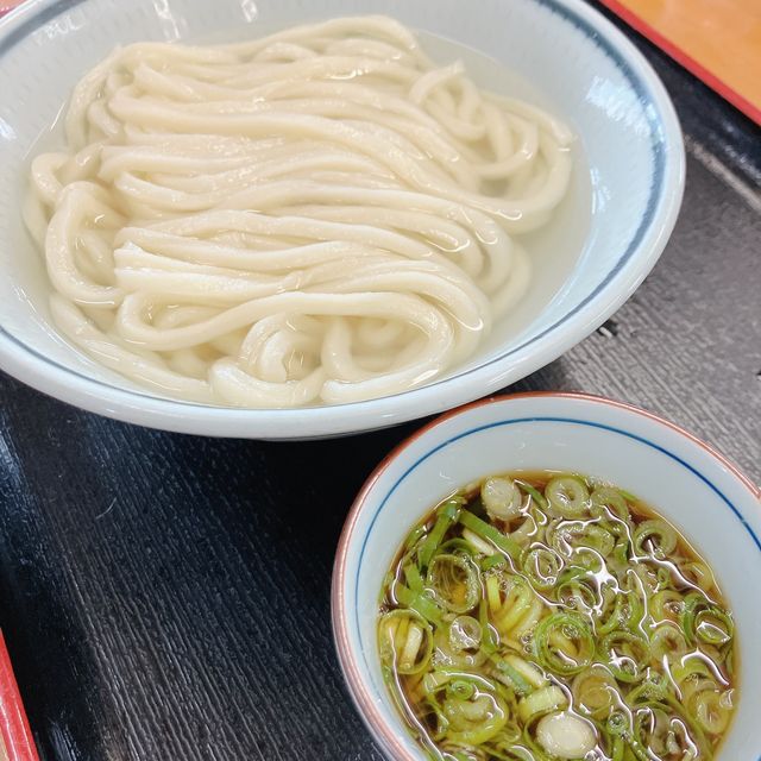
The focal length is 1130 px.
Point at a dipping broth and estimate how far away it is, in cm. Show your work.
Pixel: (557, 629)
Opposite edges: (385, 590), (735, 668)
Apparent size = √((735 - 385)² + (668 - 590)²) = 359 px
Physical size ≈ 8.5 cm
Depth = focal length × physical size / apparent size = 1130 × 8.5 / 359 = 26.8 cm
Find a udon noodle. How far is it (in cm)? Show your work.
Pixel: (291, 212)
Opposite edges: (35, 236), (563, 193)
Apparent size = √((563 - 35)² + (236 - 193)²) = 530 px
Physical size ≈ 16.1 cm
Depth = focal length × physical size / apparent size = 1130 × 16.1 / 530 = 34.3 cm
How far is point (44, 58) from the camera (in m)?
0.366
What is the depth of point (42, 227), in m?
0.343
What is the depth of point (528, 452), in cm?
28.6
